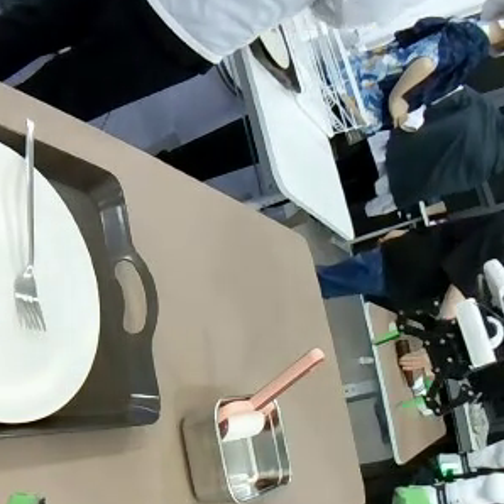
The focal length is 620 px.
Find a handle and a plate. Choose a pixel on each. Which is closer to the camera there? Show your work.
Handle: pixel (317, 356), depth ≈ 72.5 cm
Plate: pixel (31, 376), depth ≈ 50.5 cm
Compare the depths: 50.5 < 72.5
Closer to the camera: plate
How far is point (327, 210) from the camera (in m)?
1.62
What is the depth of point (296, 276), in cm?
121.2
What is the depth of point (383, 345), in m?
2.29
